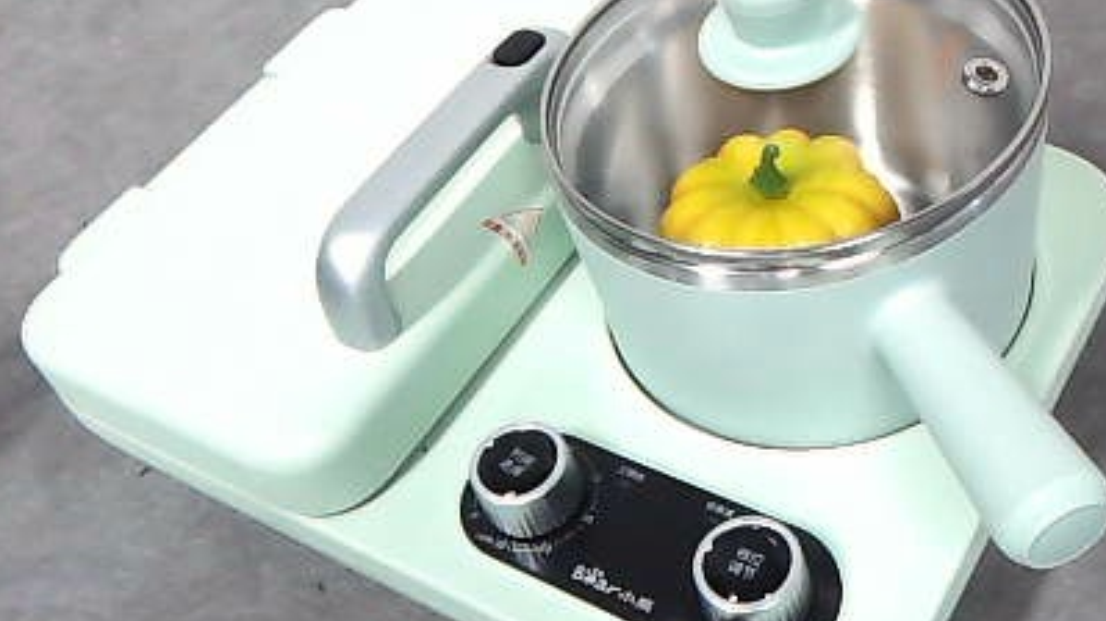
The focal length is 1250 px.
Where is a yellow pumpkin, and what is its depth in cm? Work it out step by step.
Position in the image: (783, 189)
Edges: (672, 195), (877, 181)
Size in the image = sqrt((877 - 672)^2 + (195 - 181)^2) = 205 px
Real size: about 6.6 cm
Depth = focal length * real size / size in the image = 1250 * 6.6 / 205 = 40.2 cm
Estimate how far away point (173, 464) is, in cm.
45.2
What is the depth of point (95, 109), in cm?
69.4
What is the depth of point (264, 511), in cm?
43.3
